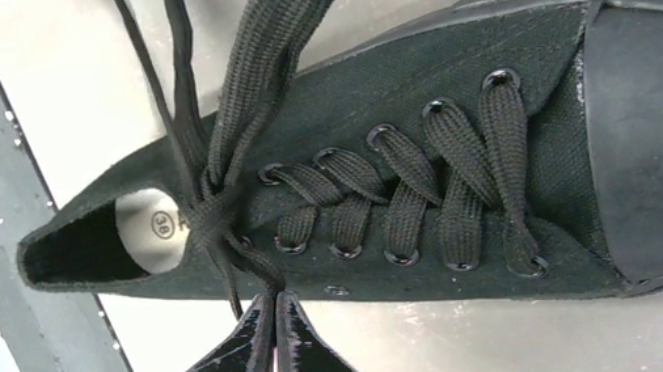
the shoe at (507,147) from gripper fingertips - 0.07 m
